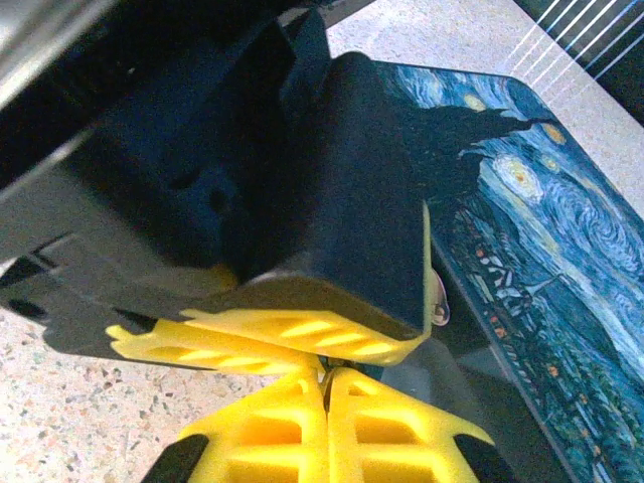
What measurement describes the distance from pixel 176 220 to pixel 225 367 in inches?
2.28

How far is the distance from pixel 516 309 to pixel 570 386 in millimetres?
24

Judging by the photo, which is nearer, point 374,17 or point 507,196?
point 507,196

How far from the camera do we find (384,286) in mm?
52

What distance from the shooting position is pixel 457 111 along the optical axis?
157mm

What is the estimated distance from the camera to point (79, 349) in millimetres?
65

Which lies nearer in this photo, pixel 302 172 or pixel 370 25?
pixel 302 172

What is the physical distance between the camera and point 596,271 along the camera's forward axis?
13.6 cm

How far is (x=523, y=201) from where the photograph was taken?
142mm

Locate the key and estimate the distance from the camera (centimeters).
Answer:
[324, 369], 8.7 centimeters

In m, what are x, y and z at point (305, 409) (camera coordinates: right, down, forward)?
(-0.003, 0.030, 0.072)

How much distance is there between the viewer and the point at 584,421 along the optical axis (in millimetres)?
100

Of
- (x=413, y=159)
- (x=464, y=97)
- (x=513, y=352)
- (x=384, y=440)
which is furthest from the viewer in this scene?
(x=464, y=97)

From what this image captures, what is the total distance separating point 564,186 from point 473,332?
9.5cm

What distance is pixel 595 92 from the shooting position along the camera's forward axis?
1.537ft

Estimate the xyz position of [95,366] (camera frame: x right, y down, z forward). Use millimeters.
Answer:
(-76, 41, 131)

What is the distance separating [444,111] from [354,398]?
4.74 inches

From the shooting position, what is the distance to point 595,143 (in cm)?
38.8
